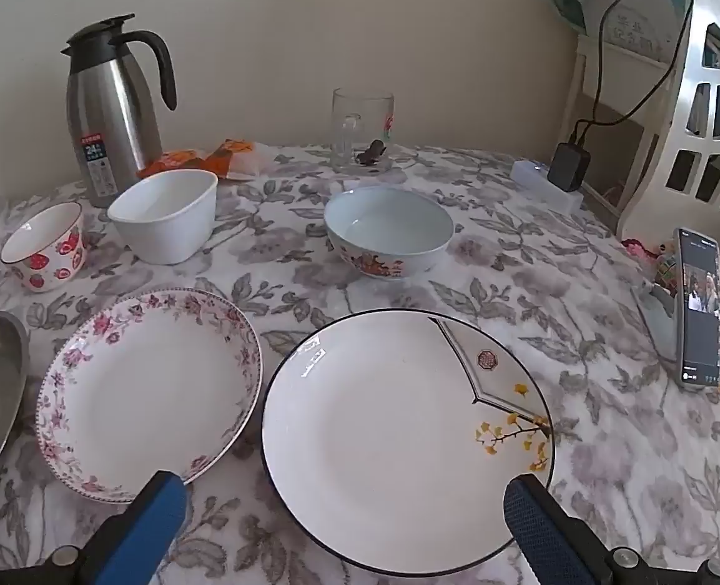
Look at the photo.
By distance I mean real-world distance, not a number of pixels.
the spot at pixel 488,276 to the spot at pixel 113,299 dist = 36 cm
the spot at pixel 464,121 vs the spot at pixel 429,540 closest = the spot at pixel 429,540
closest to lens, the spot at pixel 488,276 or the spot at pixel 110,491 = the spot at pixel 110,491
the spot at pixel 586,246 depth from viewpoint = 44 cm
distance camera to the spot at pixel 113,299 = 31 cm
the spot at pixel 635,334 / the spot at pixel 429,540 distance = 31 cm
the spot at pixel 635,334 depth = 33 cm
